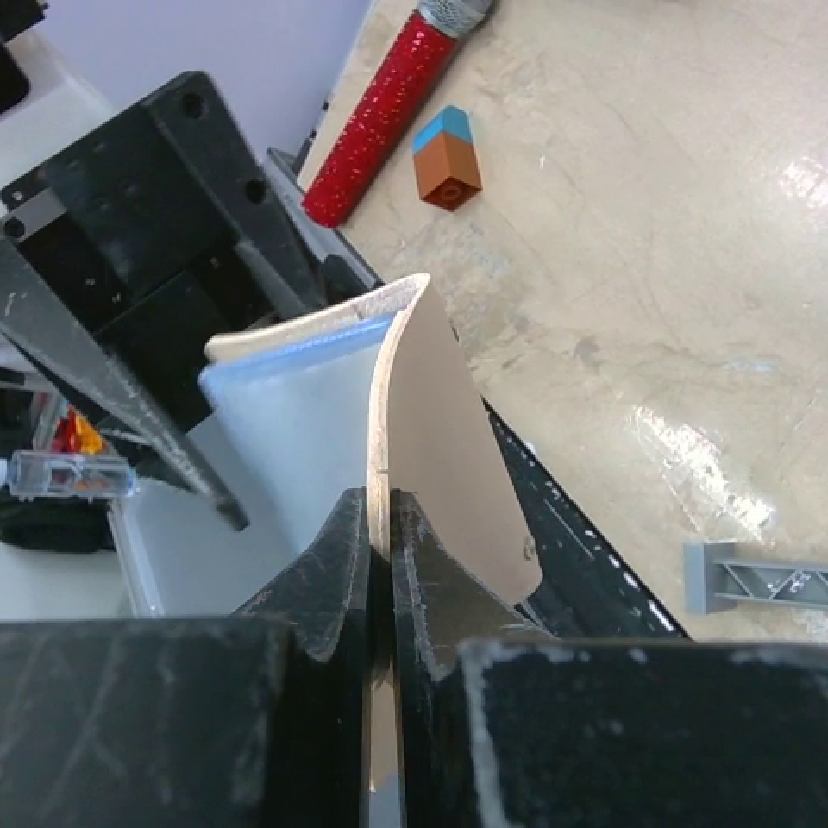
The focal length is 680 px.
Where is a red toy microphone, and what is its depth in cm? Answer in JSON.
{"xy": [382, 99], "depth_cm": 51.2}
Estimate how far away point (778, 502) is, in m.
0.309
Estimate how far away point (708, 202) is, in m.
0.346
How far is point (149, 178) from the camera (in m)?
0.213
